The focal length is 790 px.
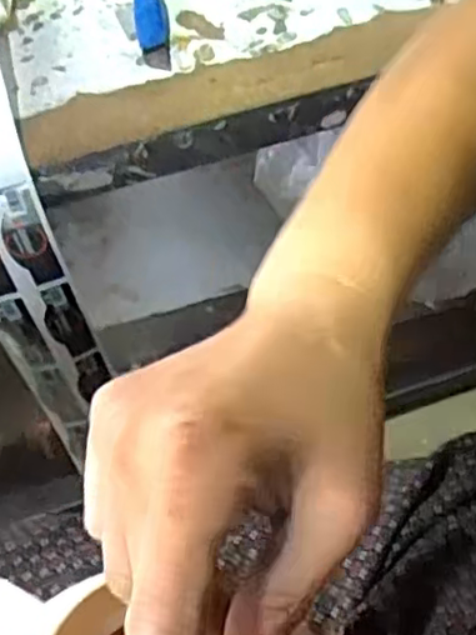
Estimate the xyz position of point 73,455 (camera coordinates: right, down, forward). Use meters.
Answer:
(-0.153, 0.128, 0.755)

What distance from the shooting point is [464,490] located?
1.580ft

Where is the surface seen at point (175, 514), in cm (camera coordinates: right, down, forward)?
(-1.5, 4.8, 19.7)

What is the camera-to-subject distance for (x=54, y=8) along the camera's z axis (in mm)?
599

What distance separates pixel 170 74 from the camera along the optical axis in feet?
1.80

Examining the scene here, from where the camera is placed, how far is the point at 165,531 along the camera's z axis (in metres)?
0.20

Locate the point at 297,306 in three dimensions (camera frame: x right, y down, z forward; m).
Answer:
(0.019, -0.003, 0.244)

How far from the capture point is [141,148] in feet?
1.75

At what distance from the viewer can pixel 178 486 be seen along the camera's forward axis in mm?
198

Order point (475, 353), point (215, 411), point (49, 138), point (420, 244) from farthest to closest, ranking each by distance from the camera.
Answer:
point (475, 353) > point (49, 138) > point (420, 244) > point (215, 411)

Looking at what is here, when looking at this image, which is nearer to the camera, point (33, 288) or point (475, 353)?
point (33, 288)

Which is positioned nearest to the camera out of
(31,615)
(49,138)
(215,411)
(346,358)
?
(215,411)

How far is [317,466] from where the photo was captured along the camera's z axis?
0.714ft

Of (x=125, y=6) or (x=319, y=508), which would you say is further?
(x=125, y=6)

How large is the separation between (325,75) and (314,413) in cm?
38.1

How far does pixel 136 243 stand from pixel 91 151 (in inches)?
22.60

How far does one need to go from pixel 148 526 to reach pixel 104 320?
84.7 centimetres

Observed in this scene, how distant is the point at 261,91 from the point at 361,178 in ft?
0.90

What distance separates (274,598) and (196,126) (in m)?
0.38

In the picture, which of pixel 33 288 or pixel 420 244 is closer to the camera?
pixel 420 244

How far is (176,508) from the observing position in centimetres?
19.7

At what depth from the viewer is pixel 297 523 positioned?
21.9 centimetres

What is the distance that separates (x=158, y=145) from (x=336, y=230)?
0.30 m
